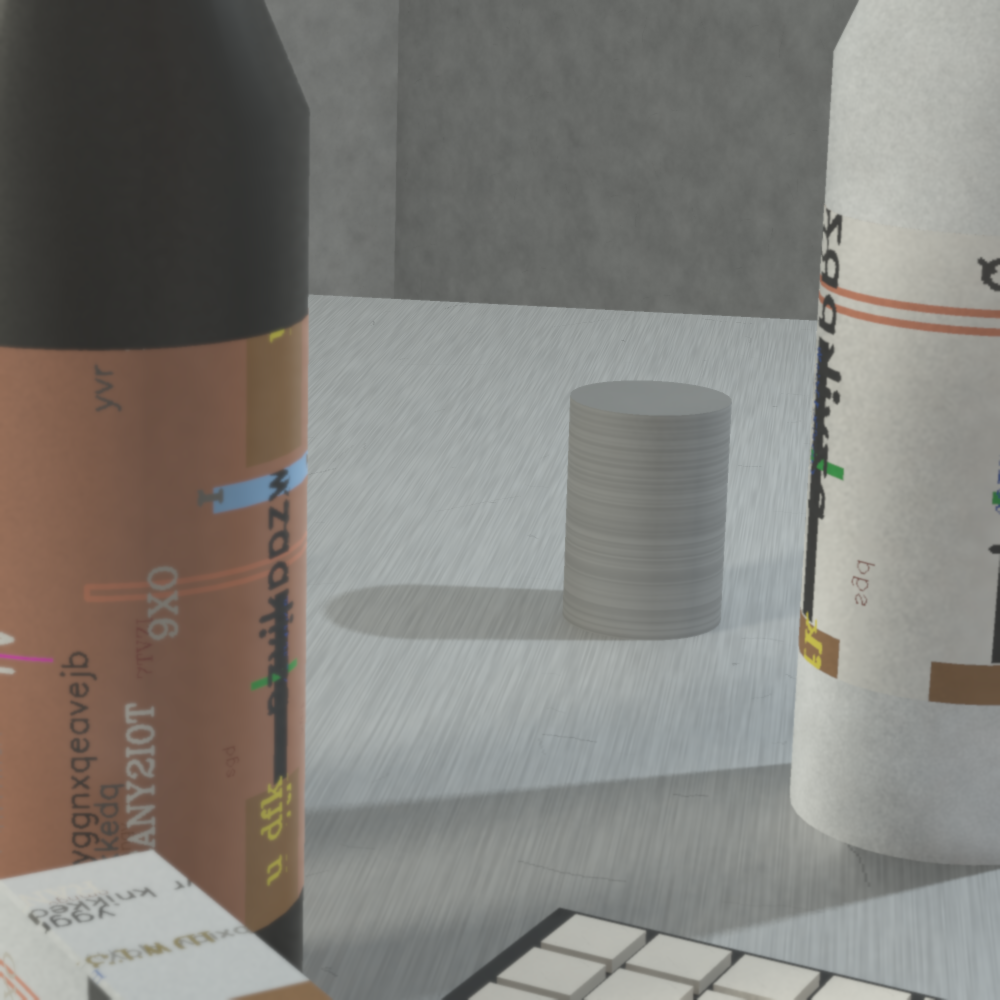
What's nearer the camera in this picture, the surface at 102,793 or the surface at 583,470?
The surface at 102,793
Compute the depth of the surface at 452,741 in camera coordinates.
68.6 cm
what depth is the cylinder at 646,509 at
76.5 cm
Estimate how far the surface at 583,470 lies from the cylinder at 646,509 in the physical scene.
2.3 cm
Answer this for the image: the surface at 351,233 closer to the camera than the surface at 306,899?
No
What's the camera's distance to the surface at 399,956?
55.6 cm
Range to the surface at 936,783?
61.0 cm
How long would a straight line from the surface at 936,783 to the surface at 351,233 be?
429.7 cm
